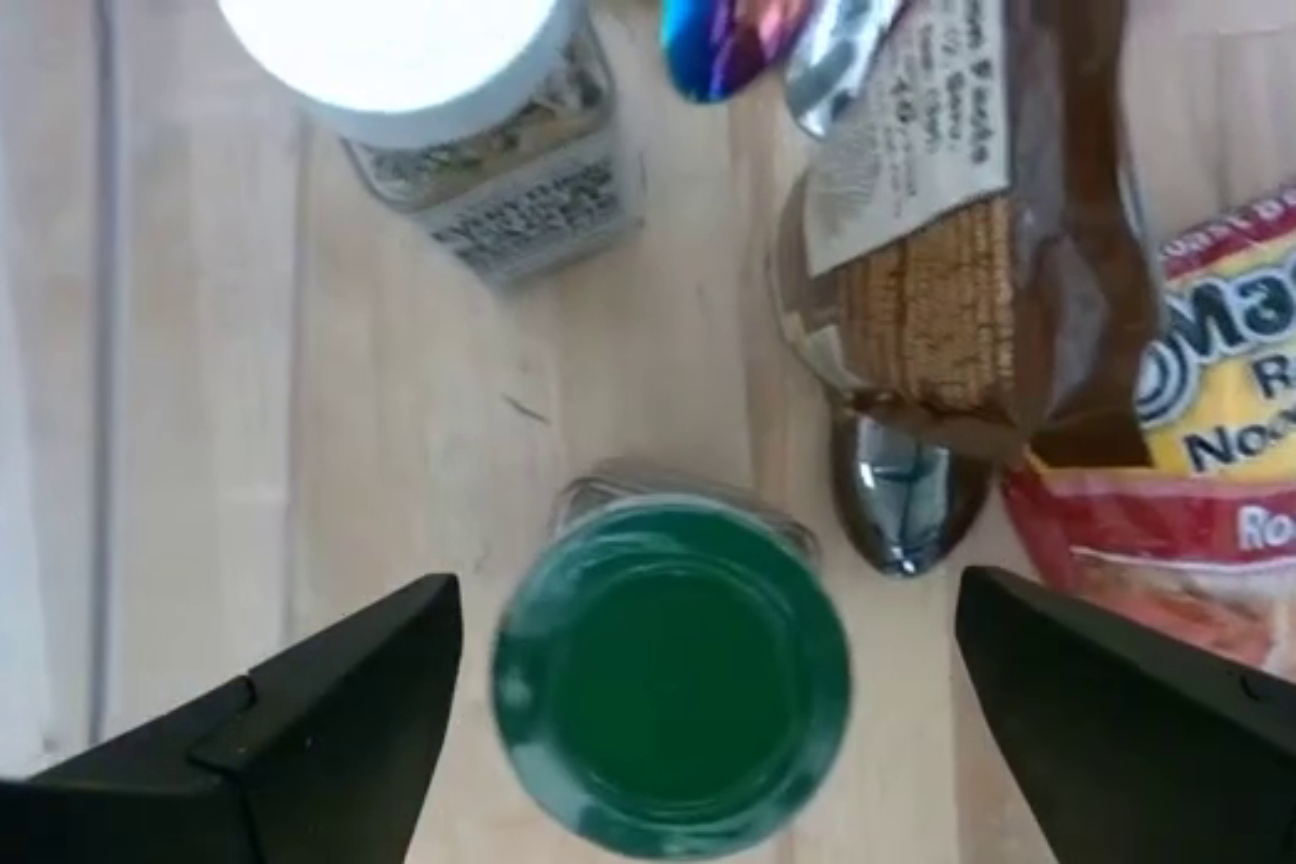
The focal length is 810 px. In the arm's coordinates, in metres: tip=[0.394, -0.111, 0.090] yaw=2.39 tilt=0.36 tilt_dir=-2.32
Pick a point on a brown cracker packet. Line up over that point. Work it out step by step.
Brown cracker packet: pixel (976, 227)
Spot straight below the gripper: (704, 594)
Error right in the image ~ 0.033 m
Error up in the image ~ 0.048 m
Image right, in the arm's axes = (cos(yaw), sin(yaw)) = (cos(2.39), sin(2.39)) = (-0.731, 0.683)
Image up, in the arm's axes = (-sin(yaw), cos(yaw)) = (-0.683, -0.731)
Move = error right * image right + error up * image up = 0.033 * (-0.731, 0.683) + 0.048 * (-0.683, -0.731) = (-0.057, -0.013) m
Goal = tip + move = (0.394, -0.111) + (-0.057, -0.013) = (0.337, -0.124) m
Distance to move = sqrt((-0.057)**2 + (-0.013)**2) = 0.058 m
Lined up before moving (within 0.02 m)? 0.058 >= 0.02, so no
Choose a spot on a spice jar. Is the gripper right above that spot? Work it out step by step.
Spice jar: pixel (671, 671)
Spot straight below the gripper: (704, 594)
Error right in the image ~ -0.005 m
Error up in the image ~ -0.006 m
Image right, in the arm's axes = (cos(yaw), sin(yaw)) = (cos(2.39), sin(2.39)) = (-0.731, 0.683)
Image up, in the arm's axes = (-sin(yaw), cos(yaw)) = (-0.683, -0.731)
Move = error right * image right + error up * image up = -0.005 * (-0.731, 0.683) + (-0.006) * (-0.683, -0.731) = (0.008, 0.001) m
Goal = tip + move = (0.394, -0.111) + (0.008, 0.001) = (0.402, -0.110) m
Distance to move = sqrt(0.008**2 + 0.001**2) = 0.008 m
Lined up (within 0.02 m)? 0.008 < 0.02, so yes
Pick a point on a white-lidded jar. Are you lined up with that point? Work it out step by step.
White-lidded jar: pixel (453, 112)
Spot straight below the gripper: (704, 594)
Error right in the image ~ -0.032 m
Error up in the image ~ 0.061 m
Image right, in the arm's axes = (cos(yaw), sin(yaw)) = (cos(2.39), sin(2.39)) = (-0.731, 0.683)
Image up, in the arm's axes = (-sin(yaw), cos(yaw)) = (-0.683, -0.731)
Move = error right * image right + error up * image up = -0.032 * (-0.731, 0.683) + 0.061 * (-0.683, -0.731) = (-0.018, -0.066) m
Goal = tip + move = (0.394, -0.111) + (-0.018, -0.066) = (0.376, -0.177) m
Distance to move = sqrt((-0.018)**2 + (-0.066)**2) = 0.068 m
Lined up (within 0.02 m)? 0.068 >= 0.02, so no
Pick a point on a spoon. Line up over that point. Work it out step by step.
Spoon: pixel (909, 485)
Spot straight below the gripper: (704, 594)
Error right in the image ~ 0.052 m
Error up in the image ~ 0.013 m
Image right, in the arm's axes = (cos(yaw), sin(yaw)) = (cos(2.39), sin(2.39)) = (-0.731, 0.683)
Image up, in the arm's axes = (-sin(yaw), cos(yaw)) = (-0.683, -0.731)
Move = error right * image right + error up * image up = 0.052 * (-0.731, 0.683) + 0.013 * (-0.683, -0.731) = (-0.047, 0.026) m
Goal = tip + move = (0.394, -0.111) + (-0.047, 0.026) = (0.347, -0.085) m
Distance to move = sqrt((-0.047)**2 + 0.026**2) = 0.054 m
Lined up before moving (within 0.02 m)? 0.054 >= 0.02, so no
